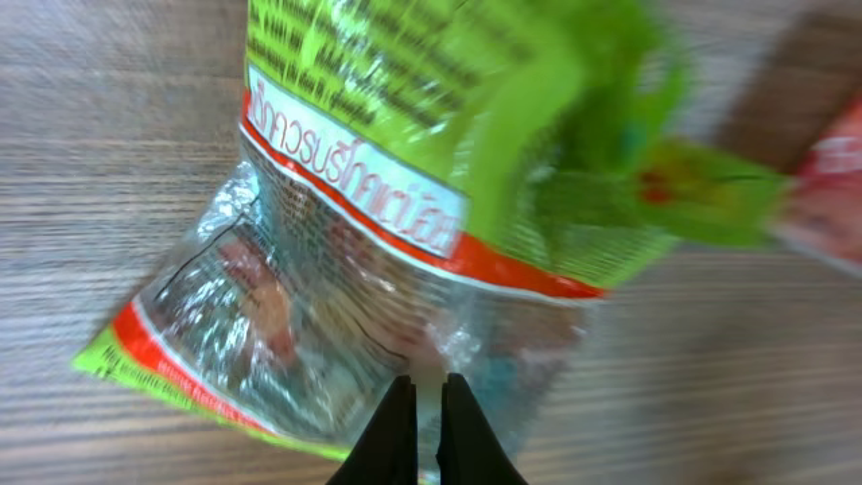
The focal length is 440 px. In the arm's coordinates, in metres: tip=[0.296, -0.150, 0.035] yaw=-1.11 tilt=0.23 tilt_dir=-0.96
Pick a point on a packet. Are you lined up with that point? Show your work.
Packet: at (333, 294)
Spot straight below the gripper: (404, 322)
Gap right in the image: about -0.019 m
Gap up in the image: about 0.008 m
Image right, in the arm's axes = (cos(yaw), sin(yaw)) = (cos(-1.11), sin(-1.11)) = (0.445, -0.896)
Image up, in the arm's axes = (-sin(yaw), cos(yaw)) = (0.896, 0.445)
Move = gap right * image right + gap up * image up = -0.019 * (0.445, -0.896) + 0.008 * (0.896, 0.445) = (-0.001, 0.021) m
Target = tip + move = (0.296, -0.150) + (-0.001, 0.021) = (0.295, -0.129) m
Length of the move = sqrt((-0.001)^2 + 0.021^2) = 0.021 m
Lined up (within 0.02 m)? 0.021 >= 0.02, so no
